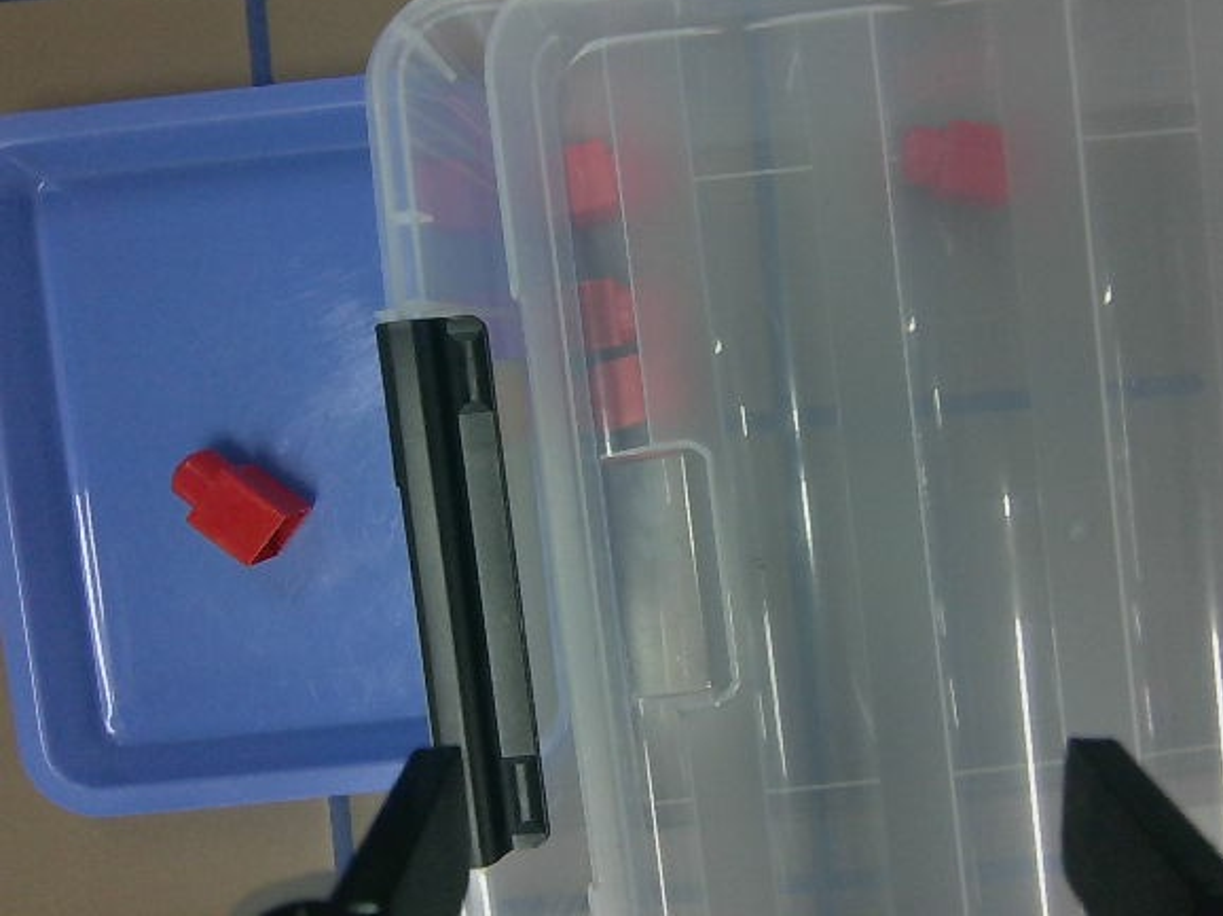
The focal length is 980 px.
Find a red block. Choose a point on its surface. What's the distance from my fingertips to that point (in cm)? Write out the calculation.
Where the fingertips would meet: pixel (759, 763), depth ≈ 16.0 cm
Red block: pixel (246, 513), depth ≈ 45.5 cm
Forward = object depth − fingertip depth = 45.5 − 16.0 = 29.5 cm
Right of the fingertips ≈ -21.5 cm
Down from the fingertips ≈ -1.1 cm
Total distance = √(forward² + right² + down²) = √(29.5² + (-21.5)² + (-1.1)²) = 36.5 cm
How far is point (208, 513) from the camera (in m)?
0.455
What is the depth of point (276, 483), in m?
0.476
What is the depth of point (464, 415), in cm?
30.7
